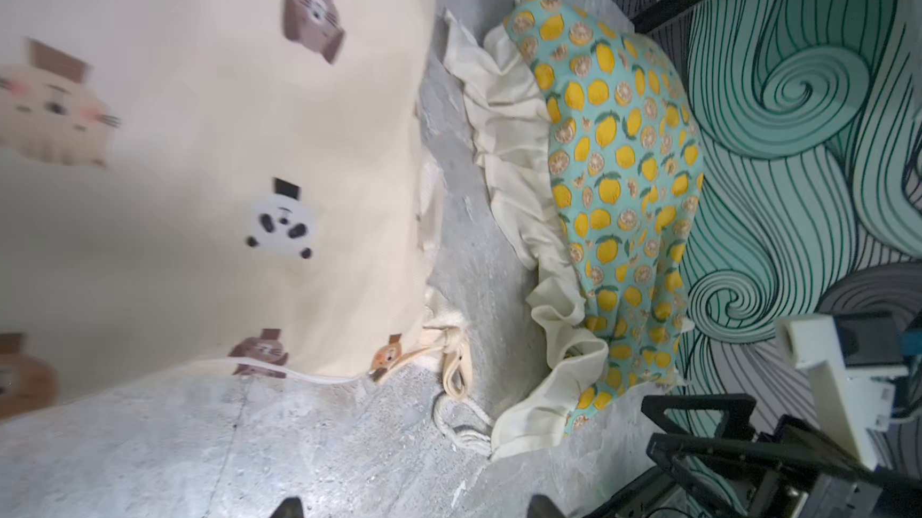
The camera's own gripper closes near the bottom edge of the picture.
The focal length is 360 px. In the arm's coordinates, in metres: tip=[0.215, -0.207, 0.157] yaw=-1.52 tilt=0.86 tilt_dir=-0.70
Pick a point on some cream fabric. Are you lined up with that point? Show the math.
Cream fabric: at (88, 250)
Where the gripper would land if lowered vertically: (256, 417)
Offset right in the image ≈ -0.077 m
Offset up in the image ≈ 0.072 m
Image right, in the arm's axes = (cos(yaw), sin(yaw)) = (cos(-1.52), sin(-1.52)) = (0.051, -0.999)
Image up, in the arm's axes = (-sin(yaw), cos(yaw)) = (0.999, 0.051)
Move = offset right × image right + offset up × image up = -0.077 × (0.051, -0.999) + 0.072 × (0.999, 0.051) = (0.068, 0.081) m
Goal = tip + move = (0.215, -0.207) + (0.068, 0.081) = (0.283, -0.126) m
Length of the move = √(0.068² + 0.081²) = 0.106 m
Lined up (within 0.02 m)? 0.106 ≥ 0.02, so no
